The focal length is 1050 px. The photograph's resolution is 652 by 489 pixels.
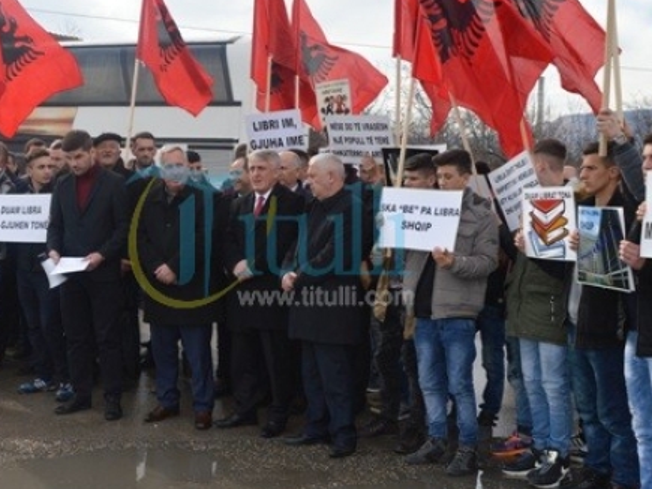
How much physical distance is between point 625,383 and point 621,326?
349mm

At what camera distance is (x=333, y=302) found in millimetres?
6806

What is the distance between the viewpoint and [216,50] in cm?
1588

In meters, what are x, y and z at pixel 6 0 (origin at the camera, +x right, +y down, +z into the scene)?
(-2.85, -2.18, 9.23)

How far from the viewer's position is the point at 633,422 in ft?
17.6

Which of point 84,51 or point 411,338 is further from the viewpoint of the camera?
point 84,51

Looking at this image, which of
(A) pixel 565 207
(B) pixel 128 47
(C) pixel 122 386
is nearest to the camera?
(A) pixel 565 207

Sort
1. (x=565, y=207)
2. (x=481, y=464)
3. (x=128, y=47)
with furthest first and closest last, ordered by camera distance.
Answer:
(x=128, y=47) > (x=481, y=464) > (x=565, y=207)

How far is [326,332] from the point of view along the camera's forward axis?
6.81 metres

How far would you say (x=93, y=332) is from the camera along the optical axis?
8091 mm

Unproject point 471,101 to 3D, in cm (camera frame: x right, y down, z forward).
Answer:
(99, -97, 720)

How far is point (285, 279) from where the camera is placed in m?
6.92

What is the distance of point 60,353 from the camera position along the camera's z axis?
8.32 meters

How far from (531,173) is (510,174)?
0.62 ft

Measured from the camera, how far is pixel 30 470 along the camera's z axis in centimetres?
620

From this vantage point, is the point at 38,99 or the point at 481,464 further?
the point at 38,99

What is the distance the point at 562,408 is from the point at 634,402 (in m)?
0.87

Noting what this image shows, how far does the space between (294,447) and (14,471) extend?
6.02 ft

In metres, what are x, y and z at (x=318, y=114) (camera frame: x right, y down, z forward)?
(-0.07, -1.20, 9.70)

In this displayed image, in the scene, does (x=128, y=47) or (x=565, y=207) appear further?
(x=128, y=47)

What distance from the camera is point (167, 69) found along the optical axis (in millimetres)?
10048

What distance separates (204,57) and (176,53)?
5.90 meters

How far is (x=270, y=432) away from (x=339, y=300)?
114 centimetres
